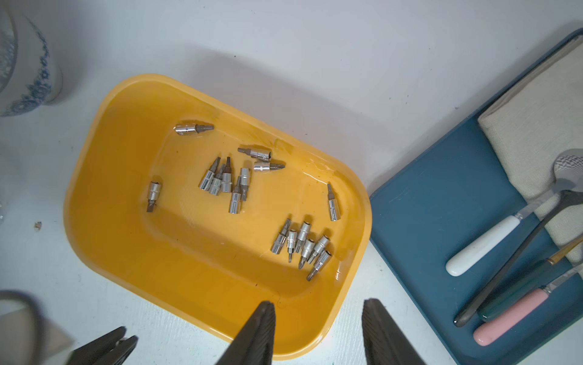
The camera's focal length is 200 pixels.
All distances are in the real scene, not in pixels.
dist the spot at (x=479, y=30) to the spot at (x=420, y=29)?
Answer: Roughly 62 mm.
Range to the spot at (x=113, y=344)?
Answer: Roughly 181 mm.
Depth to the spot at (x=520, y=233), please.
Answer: Roughly 218 mm.
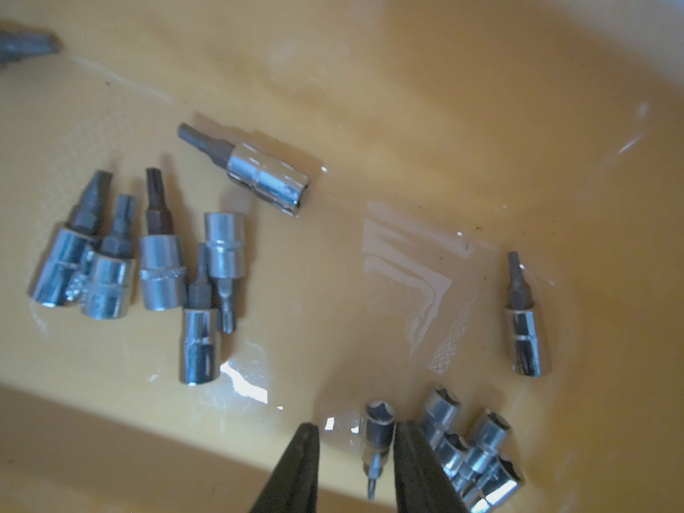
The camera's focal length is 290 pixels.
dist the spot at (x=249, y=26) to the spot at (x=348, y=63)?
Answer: Roughly 30 mm.
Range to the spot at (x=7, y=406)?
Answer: Roughly 91 mm.
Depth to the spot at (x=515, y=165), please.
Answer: Roughly 96 mm.
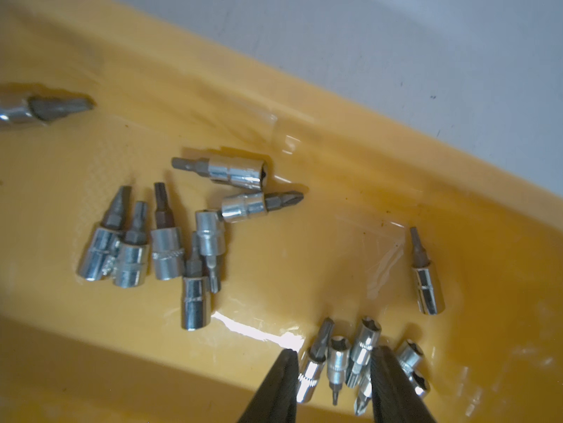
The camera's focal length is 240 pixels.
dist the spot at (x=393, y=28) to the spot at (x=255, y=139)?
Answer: Roughly 75 mm.
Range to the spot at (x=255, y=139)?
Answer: Roughly 104 mm.
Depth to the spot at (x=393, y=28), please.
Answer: Roughly 100 mm.
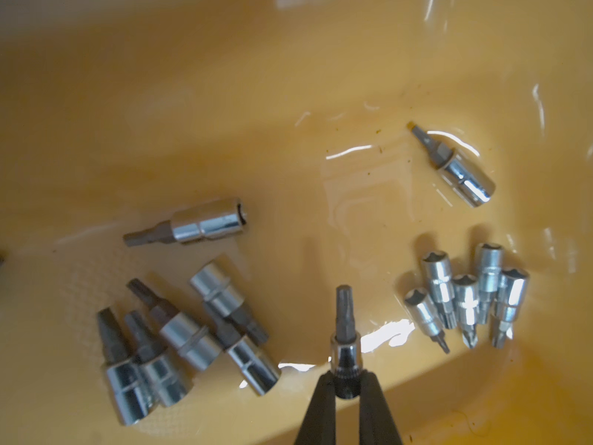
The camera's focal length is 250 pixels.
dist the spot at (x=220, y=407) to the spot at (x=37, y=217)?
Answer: Roughly 93 mm.
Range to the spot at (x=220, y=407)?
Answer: Roughly 109 mm.
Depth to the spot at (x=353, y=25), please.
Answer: Roughly 78 mm.
